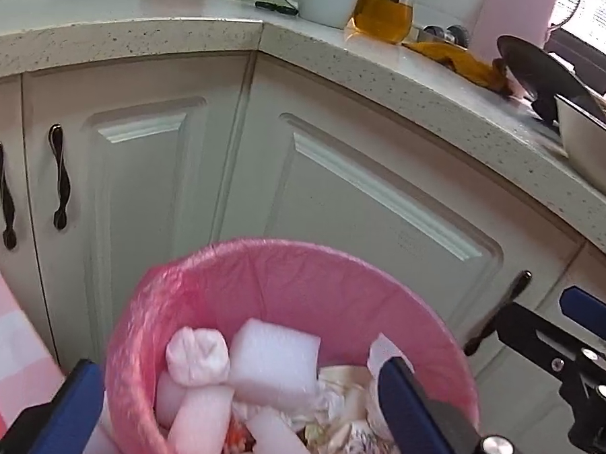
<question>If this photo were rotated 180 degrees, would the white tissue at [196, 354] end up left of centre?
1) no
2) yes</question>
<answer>1</answer>
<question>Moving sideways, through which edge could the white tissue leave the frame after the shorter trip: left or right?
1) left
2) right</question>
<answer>1</answer>
